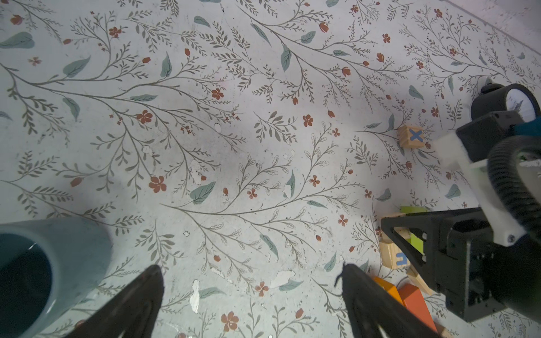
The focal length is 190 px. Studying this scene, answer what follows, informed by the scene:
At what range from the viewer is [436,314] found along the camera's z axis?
266 millimetres

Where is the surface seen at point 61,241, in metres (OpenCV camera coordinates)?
(-0.143, 0.052, 0.141)

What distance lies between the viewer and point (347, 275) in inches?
3.60

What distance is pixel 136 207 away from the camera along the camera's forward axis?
0.209 m

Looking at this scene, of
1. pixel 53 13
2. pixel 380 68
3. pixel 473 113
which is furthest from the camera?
pixel 473 113

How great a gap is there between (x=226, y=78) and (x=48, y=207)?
23.4 cm

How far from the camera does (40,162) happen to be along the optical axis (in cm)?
19.7

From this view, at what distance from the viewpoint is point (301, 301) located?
0.755 feet

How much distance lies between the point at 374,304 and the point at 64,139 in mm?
294

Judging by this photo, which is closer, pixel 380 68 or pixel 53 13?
pixel 53 13

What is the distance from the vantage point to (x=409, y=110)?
31.1 centimetres

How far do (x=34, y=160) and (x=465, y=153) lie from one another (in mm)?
405

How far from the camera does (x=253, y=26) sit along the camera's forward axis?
0.899ft

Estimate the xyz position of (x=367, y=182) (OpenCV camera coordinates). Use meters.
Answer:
(0.161, 0.022, 0.274)

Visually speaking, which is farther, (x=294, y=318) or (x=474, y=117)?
(x=474, y=117)

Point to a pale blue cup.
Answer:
(44, 263)

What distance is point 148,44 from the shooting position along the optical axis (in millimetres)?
239

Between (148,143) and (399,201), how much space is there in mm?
350
